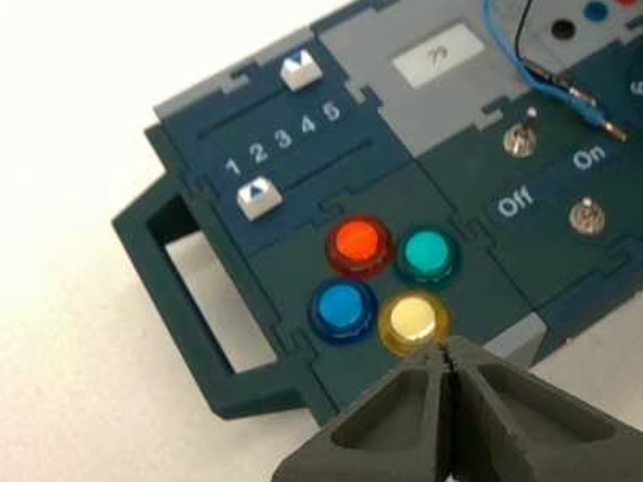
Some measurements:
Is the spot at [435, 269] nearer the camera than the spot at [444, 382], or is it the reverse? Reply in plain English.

The spot at [435, 269] and the spot at [444, 382] differ in depth, and the closer of them is the spot at [444, 382].

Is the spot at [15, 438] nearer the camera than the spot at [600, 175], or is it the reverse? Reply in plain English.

The spot at [15, 438] and the spot at [600, 175] differ in depth, and the closer of them is the spot at [600, 175].

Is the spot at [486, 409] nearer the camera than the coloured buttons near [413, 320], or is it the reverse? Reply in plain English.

The spot at [486, 409] and the coloured buttons near [413, 320] differ in depth, and the closer of them is the spot at [486, 409].

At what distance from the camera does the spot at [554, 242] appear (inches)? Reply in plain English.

The distance between the lens and the spot at [554, 242] is 13 inches.

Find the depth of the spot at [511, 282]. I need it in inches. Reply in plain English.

The distance between the lens and the spot at [511, 282] is 13 inches.

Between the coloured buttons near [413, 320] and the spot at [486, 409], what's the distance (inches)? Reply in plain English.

The estimated distance from the spot at [486, 409] to the coloured buttons near [413, 320] is 8 inches.

